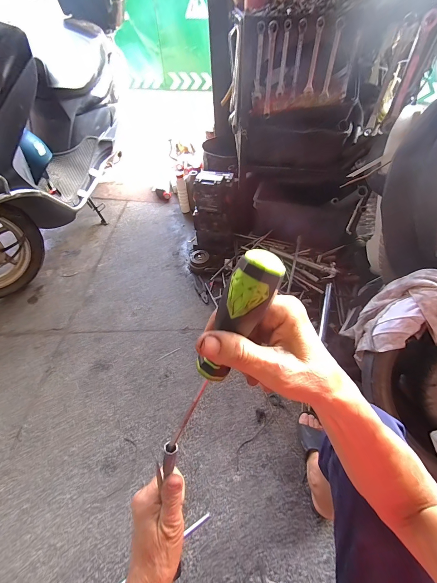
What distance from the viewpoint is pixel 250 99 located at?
33.84 inches

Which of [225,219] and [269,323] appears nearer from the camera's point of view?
[269,323]

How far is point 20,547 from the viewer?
0.636 m

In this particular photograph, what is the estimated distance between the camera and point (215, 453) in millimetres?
729

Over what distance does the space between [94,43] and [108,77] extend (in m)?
0.155

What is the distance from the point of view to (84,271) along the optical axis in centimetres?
120.3

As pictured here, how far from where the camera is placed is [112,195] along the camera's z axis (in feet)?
5.457

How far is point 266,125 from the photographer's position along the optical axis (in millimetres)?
899

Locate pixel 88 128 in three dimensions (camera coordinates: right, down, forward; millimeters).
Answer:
(-723, -910, 1405)

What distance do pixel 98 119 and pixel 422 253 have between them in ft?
5.529

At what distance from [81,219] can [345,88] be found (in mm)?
1399

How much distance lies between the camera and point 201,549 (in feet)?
2.018

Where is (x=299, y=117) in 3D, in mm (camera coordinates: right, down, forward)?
(274, -590, 855)

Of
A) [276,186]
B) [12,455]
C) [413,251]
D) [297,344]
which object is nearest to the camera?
[297,344]

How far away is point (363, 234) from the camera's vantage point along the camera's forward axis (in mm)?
1079

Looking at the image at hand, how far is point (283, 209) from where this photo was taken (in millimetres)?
1098

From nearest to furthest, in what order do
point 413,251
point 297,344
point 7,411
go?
point 297,344, point 413,251, point 7,411

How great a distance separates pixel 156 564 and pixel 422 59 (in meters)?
1.130

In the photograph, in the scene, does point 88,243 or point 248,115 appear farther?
point 88,243

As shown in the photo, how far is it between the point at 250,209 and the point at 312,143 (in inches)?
13.43

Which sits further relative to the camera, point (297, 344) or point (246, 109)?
point (246, 109)

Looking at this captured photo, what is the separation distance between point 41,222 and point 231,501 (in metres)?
1.271

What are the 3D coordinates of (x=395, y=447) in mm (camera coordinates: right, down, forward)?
(163, 144, 233)
